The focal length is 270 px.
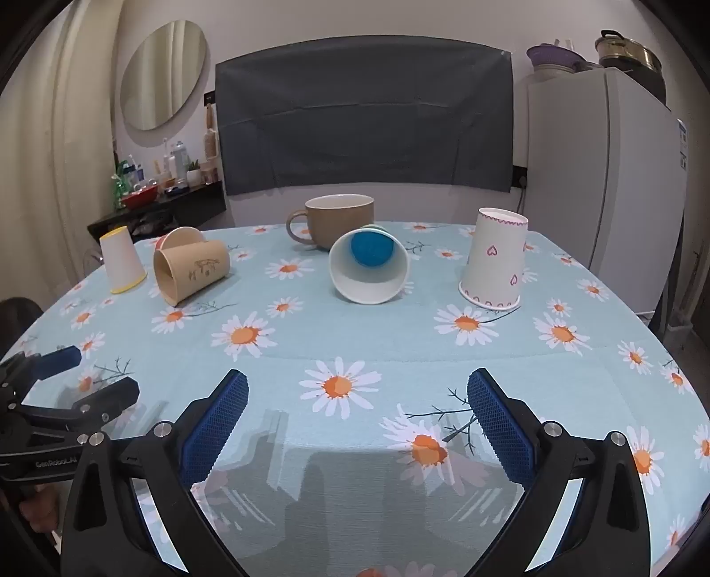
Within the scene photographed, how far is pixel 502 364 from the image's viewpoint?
0.613ft

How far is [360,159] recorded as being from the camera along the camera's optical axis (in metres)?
0.897

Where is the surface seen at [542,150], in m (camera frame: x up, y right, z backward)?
(0.518, 0.673, -0.703)

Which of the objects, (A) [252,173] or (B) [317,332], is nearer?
(B) [317,332]

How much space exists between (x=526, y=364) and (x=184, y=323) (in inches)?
12.67

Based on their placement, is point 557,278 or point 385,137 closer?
point 557,278

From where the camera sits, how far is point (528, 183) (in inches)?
33.33

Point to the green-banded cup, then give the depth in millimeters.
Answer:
[368,273], 297 millimeters

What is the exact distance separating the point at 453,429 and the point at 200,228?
3.759ft

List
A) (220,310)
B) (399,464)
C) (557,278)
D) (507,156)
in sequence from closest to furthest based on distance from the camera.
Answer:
(399,464) < (220,310) < (557,278) < (507,156)

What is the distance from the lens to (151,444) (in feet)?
0.169

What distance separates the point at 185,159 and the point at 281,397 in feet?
3.914

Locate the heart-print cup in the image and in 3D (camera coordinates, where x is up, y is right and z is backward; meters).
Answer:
[495, 260], at (0.033, 0.134, -0.234)

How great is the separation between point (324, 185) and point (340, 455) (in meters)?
0.971

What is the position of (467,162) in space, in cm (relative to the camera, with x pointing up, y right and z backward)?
(49.1, 41.7, -86.2)

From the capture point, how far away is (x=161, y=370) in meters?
0.185

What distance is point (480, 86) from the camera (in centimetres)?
69.9

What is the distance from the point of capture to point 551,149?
64.0 centimetres

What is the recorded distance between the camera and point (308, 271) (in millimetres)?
334

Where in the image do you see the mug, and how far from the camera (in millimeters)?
(337, 220), 345 millimeters
